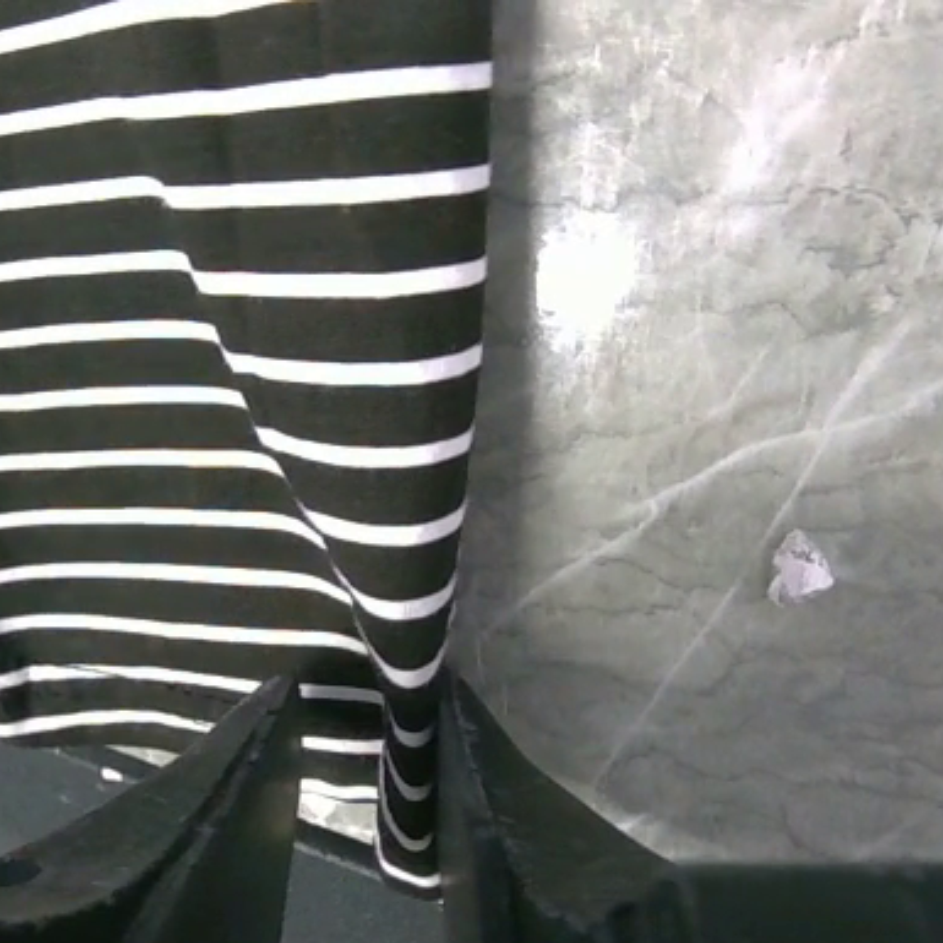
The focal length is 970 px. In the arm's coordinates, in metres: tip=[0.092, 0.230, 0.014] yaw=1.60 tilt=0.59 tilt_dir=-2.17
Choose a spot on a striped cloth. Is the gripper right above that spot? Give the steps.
Striped cloth: at (40, 331)
Where the gripper would land: (365, 700)
Error right in the picture ≈ -0.049 m
Error up in the picture ≈ 0.053 m
Picture right, in the arm's axes = (cos(yaw), sin(yaw)) = (cos(1.60), sin(1.60)) = (-0.029, 1.000)
Picture up, in the arm's axes = (-sin(yaw), cos(yaw)) = (-1.000, -0.029)
Move = error right · picture right + error up · picture up = -0.049 · (-0.029, 1.000) + 0.053 · (-1.000, -0.029) = (-0.052, -0.051) m
Target = tip + move = (0.092, 0.230) + (-0.052, -0.051) = (0.040, 0.179) m
Length of the move = √((-0.052)² + (-0.051)²) = 0.073 m
Lined up (within 0.02 m)? 0.073 ≥ 0.02, so no
